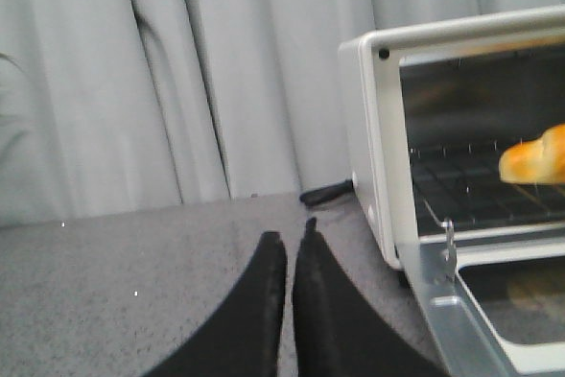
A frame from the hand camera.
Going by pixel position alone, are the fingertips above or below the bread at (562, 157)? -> below
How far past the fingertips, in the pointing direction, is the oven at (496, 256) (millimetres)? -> 178 millimetres
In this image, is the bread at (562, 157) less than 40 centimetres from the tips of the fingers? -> yes
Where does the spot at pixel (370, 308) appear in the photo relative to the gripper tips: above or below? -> below
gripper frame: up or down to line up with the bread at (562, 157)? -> down
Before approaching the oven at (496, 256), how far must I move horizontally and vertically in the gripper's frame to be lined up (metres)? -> 0.144 metres right / 0.124 metres down
